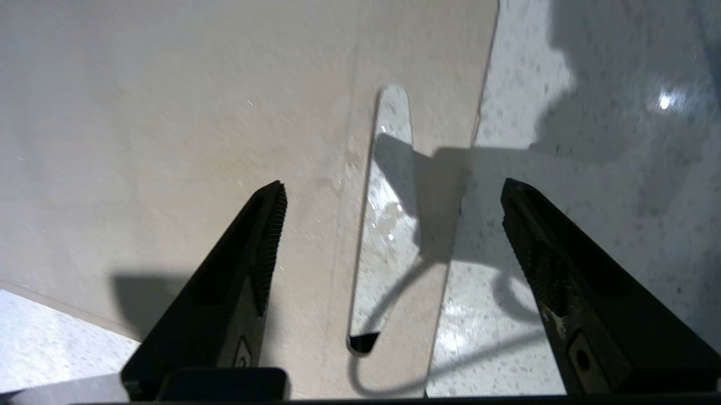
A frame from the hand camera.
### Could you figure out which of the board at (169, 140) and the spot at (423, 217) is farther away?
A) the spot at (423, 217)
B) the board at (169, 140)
B

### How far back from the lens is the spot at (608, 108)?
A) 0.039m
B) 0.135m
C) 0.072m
B

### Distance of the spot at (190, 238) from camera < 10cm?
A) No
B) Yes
A

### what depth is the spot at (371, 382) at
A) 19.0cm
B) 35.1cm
A

